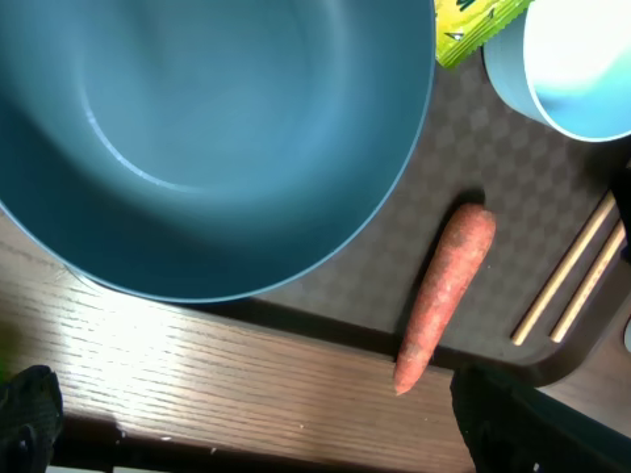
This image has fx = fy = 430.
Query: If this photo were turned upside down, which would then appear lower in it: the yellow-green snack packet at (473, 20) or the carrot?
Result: The yellow-green snack packet
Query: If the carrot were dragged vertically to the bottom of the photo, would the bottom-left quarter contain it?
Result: No
